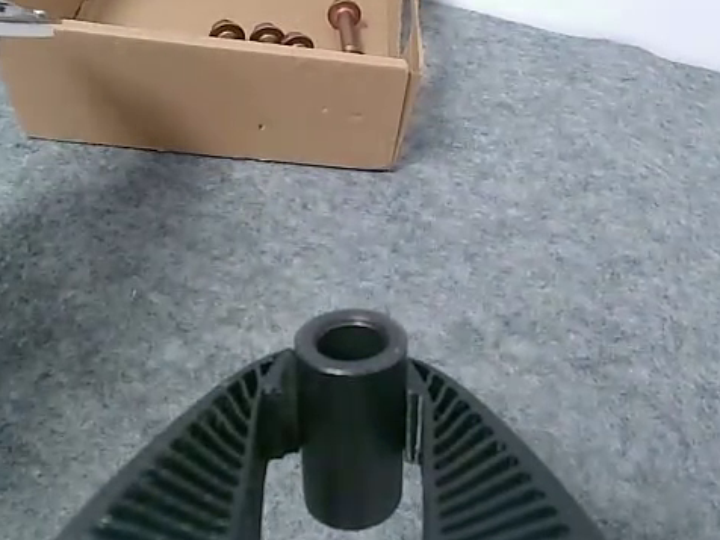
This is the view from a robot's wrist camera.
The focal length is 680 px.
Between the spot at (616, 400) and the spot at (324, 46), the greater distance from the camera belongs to the spot at (324, 46).
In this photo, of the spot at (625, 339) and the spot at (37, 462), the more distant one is the spot at (625, 339).
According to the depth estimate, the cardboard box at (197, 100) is 32.2 centimetres from the camera.
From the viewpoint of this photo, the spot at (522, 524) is 8.8 centimetres away.
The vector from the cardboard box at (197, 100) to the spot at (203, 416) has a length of 24.3 centimetres.
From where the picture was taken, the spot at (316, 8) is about 44.0 centimetres away.
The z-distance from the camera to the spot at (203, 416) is 10.8 centimetres.
